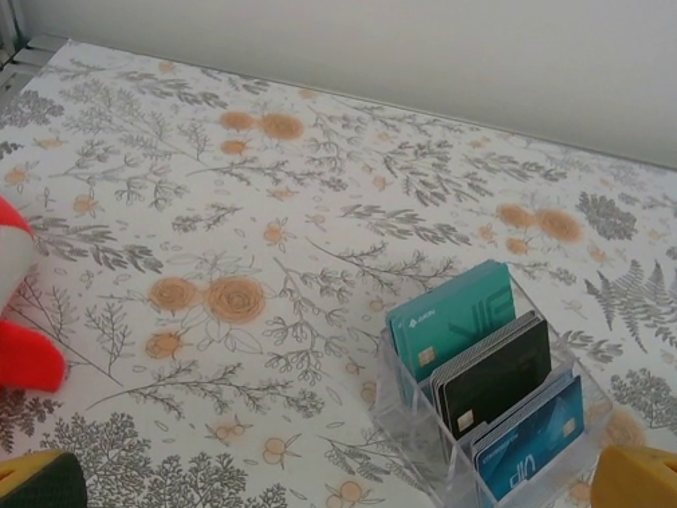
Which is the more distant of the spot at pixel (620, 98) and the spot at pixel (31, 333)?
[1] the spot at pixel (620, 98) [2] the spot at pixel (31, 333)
1
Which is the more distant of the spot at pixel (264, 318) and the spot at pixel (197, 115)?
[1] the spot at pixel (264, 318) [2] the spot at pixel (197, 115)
2
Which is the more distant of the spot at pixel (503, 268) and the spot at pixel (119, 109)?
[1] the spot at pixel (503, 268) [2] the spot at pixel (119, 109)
2
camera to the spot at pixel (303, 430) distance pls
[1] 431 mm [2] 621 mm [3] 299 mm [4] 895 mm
3
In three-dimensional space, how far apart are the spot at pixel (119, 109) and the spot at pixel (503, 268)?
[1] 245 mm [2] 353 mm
2
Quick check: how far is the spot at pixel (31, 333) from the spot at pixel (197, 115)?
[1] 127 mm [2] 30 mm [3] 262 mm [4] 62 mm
3
